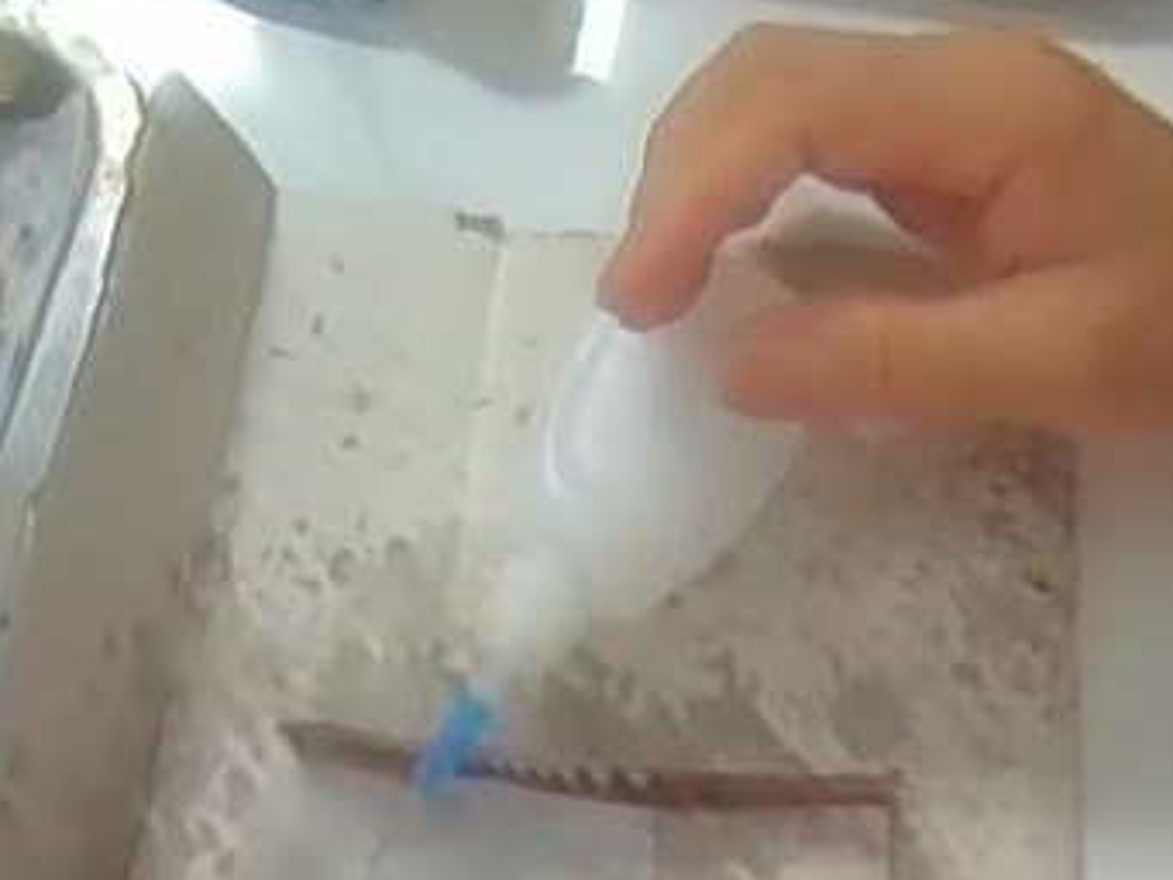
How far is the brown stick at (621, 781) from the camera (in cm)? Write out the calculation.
Endpoints: (292, 750), (895, 804)
Actual span ≈ 10.0 cm
Span in pixels = sqrt((895 - 292)^2 + (804 - 750)^2) = 605 px
Focal length ≈ 2050 px
Distance = focal length * actual span / span in pixels = 2050 * 10.0 / 605 = 33.9 cm
